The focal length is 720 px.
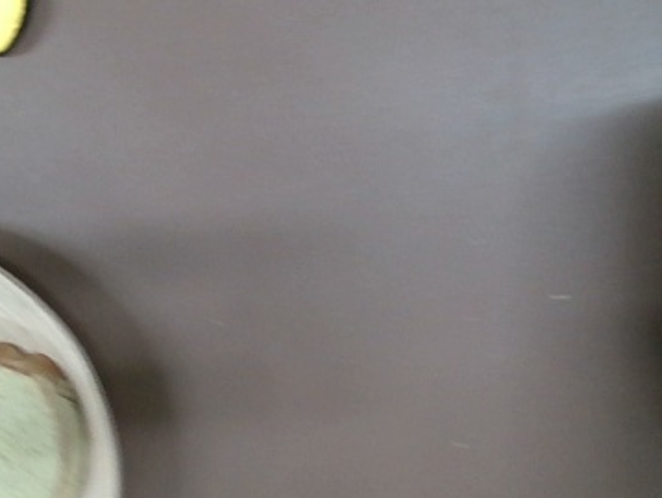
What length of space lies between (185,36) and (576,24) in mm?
224

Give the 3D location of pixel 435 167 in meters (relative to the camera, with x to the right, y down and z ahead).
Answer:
(0.061, -0.048, 0.425)

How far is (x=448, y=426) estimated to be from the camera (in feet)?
1.450

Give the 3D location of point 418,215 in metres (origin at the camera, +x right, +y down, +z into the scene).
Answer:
(0.052, -0.020, 0.428)

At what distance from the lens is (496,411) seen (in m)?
0.440

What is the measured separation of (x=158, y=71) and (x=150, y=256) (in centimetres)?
11.1

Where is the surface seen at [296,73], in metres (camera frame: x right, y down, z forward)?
(-0.020, -0.102, 0.420)

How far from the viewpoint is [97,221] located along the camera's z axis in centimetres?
43.2

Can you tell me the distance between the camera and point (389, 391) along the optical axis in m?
0.440

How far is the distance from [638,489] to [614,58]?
25.9cm

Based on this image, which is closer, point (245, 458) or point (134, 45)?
point (134, 45)

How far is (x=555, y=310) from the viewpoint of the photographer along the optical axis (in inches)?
17.05

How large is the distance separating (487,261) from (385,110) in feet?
0.354

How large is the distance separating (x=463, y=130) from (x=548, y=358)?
14.6cm

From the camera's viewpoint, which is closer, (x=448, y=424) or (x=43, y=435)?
(x=43, y=435)

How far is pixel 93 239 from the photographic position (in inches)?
17.06

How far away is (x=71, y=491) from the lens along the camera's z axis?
41.7 cm

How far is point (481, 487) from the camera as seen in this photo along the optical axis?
44.6 cm

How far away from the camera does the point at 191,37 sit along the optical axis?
0.419m

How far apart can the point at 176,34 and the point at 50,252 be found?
0.503 ft

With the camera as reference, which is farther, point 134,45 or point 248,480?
point 248,480
